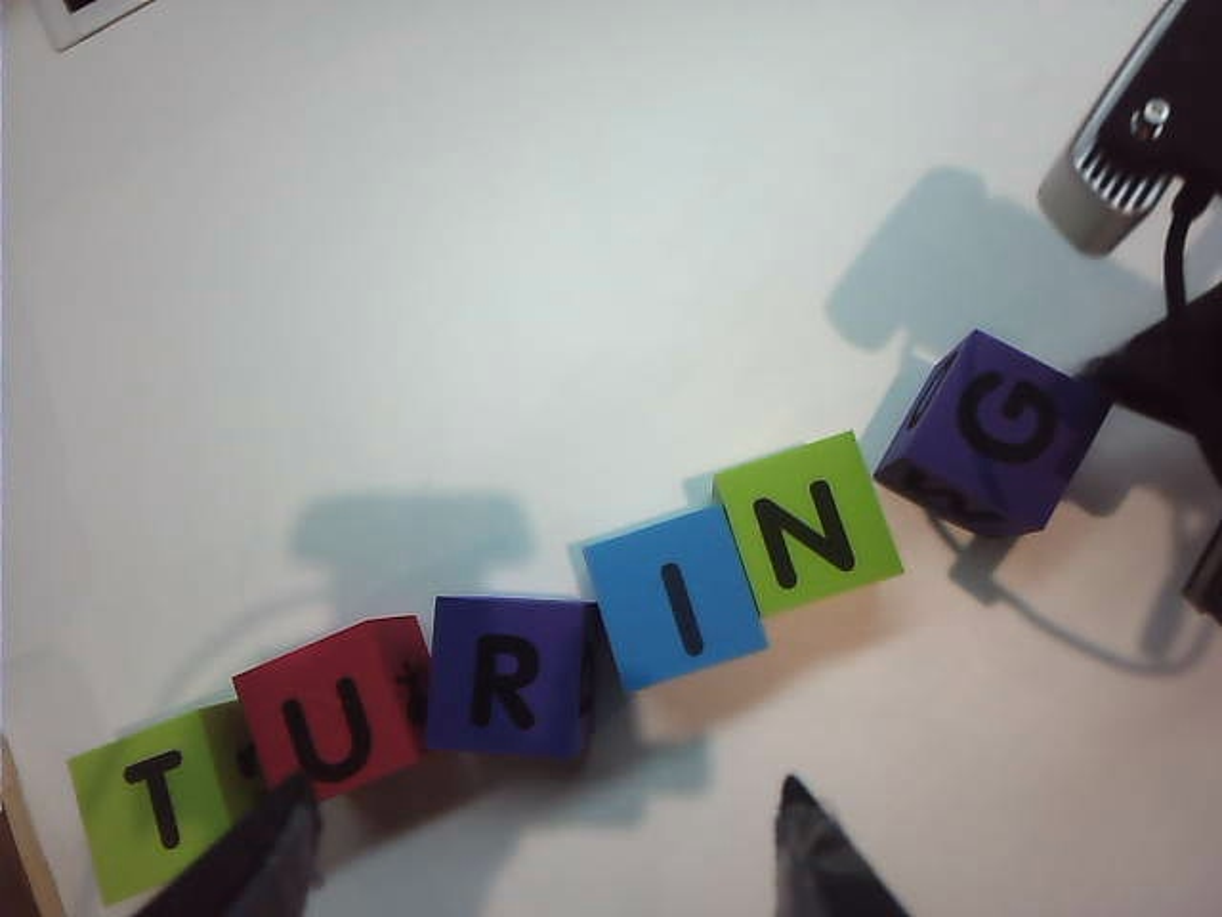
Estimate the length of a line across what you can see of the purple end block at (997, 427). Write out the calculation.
True size ~ 6.5 cm
Opposite edges: (946, 518), (1037, 359)
Size in pixels = sqrt((1037 - 946)**2 + (518 - 359)**2) = 183 px
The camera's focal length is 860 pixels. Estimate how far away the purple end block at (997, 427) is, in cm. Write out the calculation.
Depth = focal length * true size / size in pixels = 860 * 6.5 / 183 = 30.5 cm
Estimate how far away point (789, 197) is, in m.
0.36
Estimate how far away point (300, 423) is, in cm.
36.2
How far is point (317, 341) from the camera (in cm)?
36.7
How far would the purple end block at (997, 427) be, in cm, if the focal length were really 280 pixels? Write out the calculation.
Depth = focal length * true size / size in pixels = 280 * 6.5 / 183 = 9.9 cm
